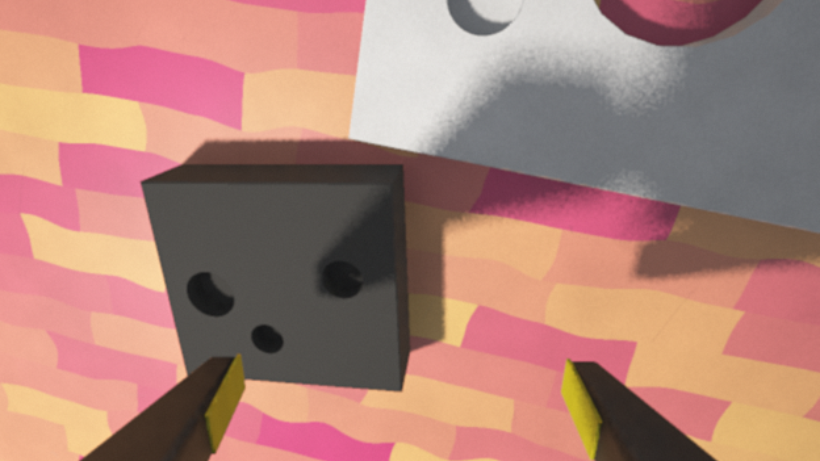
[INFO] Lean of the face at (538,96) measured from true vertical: 90°
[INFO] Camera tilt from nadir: 24°
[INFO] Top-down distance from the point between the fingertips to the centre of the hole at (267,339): 2 inches
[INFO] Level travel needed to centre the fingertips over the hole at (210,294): 2 inches
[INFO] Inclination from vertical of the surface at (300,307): 90°
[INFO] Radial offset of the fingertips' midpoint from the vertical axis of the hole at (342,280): 1 inch
